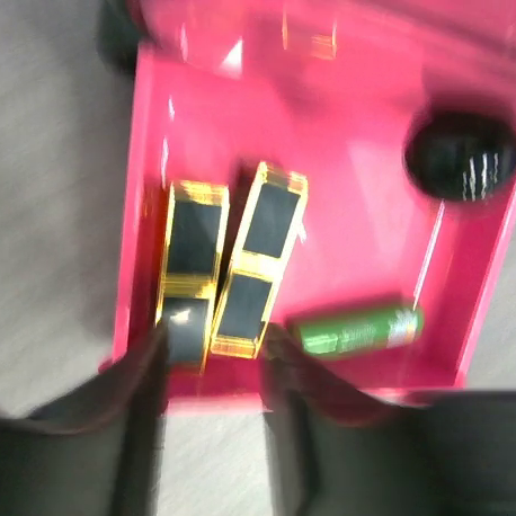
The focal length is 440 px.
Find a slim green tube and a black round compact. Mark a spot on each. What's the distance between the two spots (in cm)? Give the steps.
Slim green tube: pixel (358, 329), depth: about 21.1 cm
Black round compact: pixel (462, 154), depth: about 11.2 cm
Difference in the image plane: about 5.7 cm
Depth difference = 21.1 - 11.2 = 9.9 cm
Total distance = sqrt(difference in the image plane^2 + depth difference^2) = sqrt(5.7^2 + 9.9^2) = 11.4 cm
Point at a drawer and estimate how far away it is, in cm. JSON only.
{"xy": [341, 147], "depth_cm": 20.7}
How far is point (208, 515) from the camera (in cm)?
23.8
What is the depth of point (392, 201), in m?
0.224
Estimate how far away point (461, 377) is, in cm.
21.9
